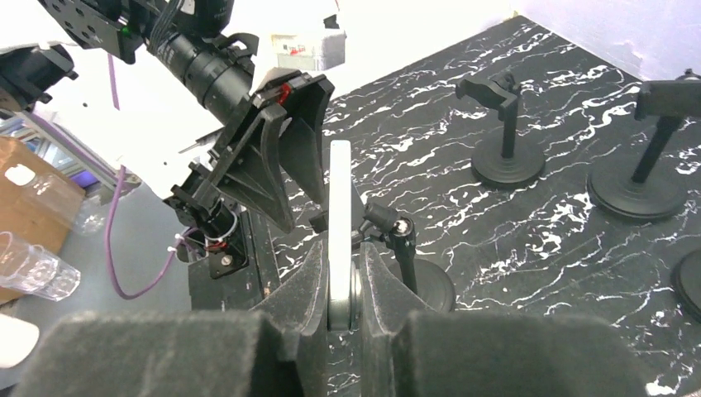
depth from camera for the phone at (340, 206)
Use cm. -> About 12.1 cm.
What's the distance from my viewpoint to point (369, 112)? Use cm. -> 77.0 cm, roughly.
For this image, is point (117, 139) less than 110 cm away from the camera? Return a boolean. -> true
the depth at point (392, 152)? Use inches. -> I'd estimate 26.6 in.
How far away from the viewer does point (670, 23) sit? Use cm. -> 54.0 cm from the camera.
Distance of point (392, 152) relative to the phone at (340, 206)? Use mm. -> The distance is about 569 mm.
